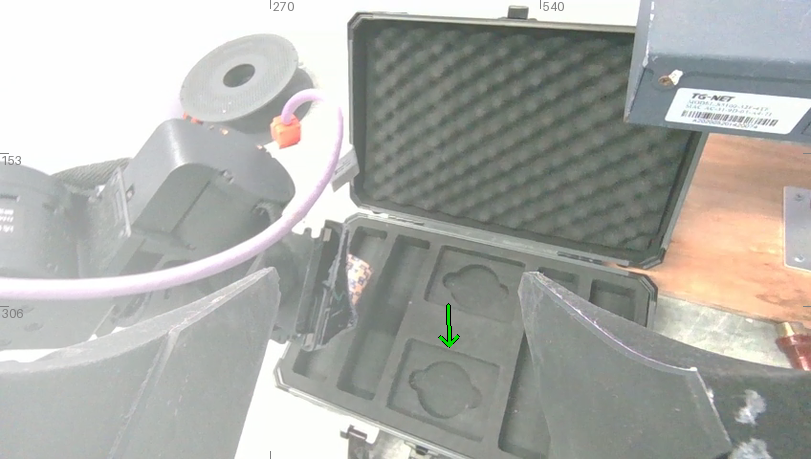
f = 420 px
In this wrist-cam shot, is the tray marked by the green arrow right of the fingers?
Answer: Yes
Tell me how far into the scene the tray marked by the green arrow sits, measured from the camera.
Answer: 15.5 inches
